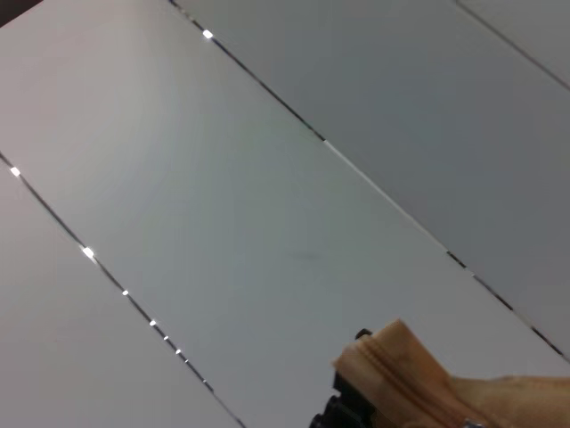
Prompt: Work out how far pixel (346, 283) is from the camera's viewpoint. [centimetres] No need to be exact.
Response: I'd say 85 cm.

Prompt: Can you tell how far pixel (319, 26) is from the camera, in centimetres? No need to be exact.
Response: Roughly 77 cm.

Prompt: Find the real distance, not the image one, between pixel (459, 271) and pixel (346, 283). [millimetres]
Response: 184 mm or so.

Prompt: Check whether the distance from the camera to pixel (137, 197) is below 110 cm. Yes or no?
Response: Yes.

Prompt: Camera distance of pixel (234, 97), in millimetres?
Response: Depth: 930 mm.

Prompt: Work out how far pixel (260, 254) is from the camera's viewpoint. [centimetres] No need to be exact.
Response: It's about 85 cm away.

